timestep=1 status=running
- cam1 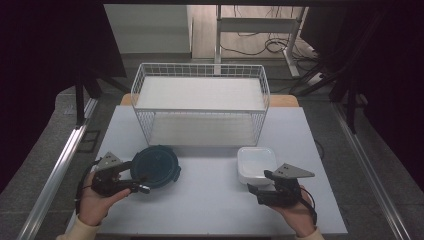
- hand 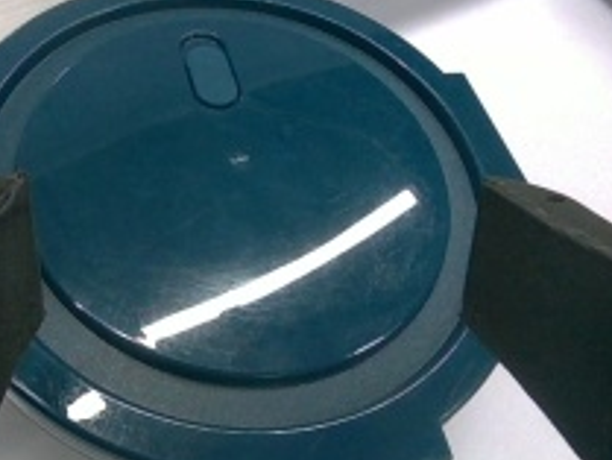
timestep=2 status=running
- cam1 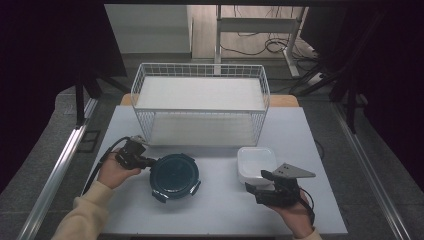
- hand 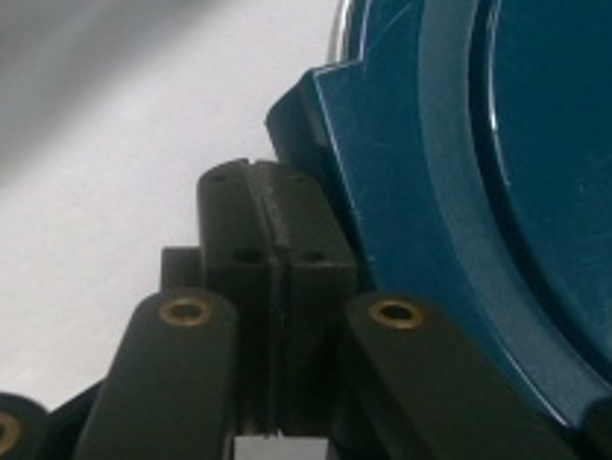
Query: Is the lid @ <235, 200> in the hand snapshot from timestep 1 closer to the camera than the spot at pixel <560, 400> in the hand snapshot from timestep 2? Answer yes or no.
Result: No.
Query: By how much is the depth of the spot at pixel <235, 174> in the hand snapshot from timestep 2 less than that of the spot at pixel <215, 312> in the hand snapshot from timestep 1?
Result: 2.3 centimeters.
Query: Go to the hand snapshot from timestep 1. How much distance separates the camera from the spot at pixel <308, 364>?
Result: About 13.7 centimeters.
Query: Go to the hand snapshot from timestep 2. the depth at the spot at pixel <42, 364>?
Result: About 13.4 centimeters.
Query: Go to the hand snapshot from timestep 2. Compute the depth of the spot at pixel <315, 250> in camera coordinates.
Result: About 8.8 centimeters.
